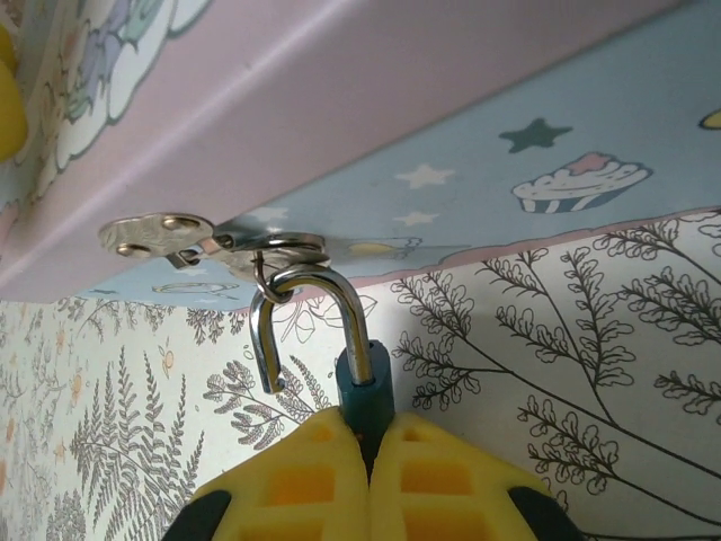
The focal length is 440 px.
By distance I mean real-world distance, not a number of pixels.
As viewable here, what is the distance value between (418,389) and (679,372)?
5.3 centimetres

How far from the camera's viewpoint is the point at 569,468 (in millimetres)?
81

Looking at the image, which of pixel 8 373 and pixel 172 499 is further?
pixel 8 373

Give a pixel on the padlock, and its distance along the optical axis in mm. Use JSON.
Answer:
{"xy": [366, 384], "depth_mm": 85}

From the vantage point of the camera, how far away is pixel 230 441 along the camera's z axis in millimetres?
154

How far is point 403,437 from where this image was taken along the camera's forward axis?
0.081 metres

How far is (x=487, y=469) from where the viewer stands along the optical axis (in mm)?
68

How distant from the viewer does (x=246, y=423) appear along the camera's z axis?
0.149 metres

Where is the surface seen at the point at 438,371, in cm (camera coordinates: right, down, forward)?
(1.7, 2.4, 10.3)

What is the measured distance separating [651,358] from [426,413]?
0.048 m

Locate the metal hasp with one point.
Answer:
[169, 238]

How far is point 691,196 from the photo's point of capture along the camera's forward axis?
0.220 feet

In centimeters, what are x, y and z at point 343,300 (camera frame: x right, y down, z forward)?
(-0.4, 0.6, 8.1)

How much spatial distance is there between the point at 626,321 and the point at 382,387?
0.046 metres

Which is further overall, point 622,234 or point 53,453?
point 53,453

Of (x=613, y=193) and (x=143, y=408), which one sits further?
(x=143, y=408)

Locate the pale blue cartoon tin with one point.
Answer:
[530, 169]

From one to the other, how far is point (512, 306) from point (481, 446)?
0.030 m

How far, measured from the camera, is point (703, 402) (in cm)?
6.9

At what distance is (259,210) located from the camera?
0.221 ft
